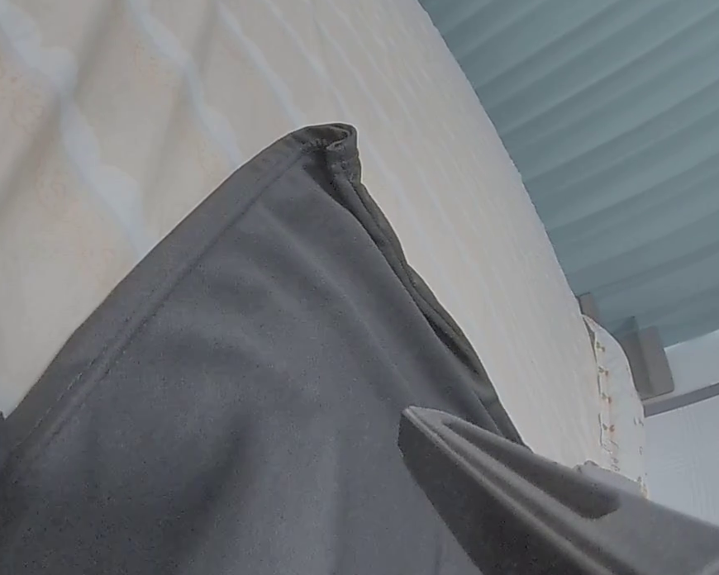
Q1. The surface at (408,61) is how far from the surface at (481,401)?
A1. 45.8 cm

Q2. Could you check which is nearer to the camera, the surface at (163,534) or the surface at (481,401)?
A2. the surface at (163,534)

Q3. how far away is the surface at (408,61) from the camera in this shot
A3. 57.6 cm

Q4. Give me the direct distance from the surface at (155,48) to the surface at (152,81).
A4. 2.2 cm

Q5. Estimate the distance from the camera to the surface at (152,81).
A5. 15.5 cm

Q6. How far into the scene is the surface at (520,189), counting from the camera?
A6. 110.6 cm

